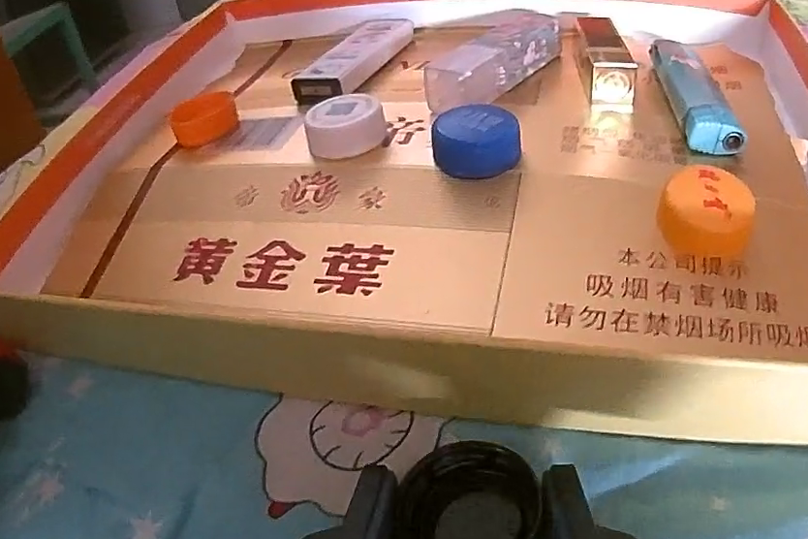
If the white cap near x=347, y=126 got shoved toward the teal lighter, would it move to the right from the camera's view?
yes
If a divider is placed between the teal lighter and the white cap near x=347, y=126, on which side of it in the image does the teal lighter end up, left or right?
right
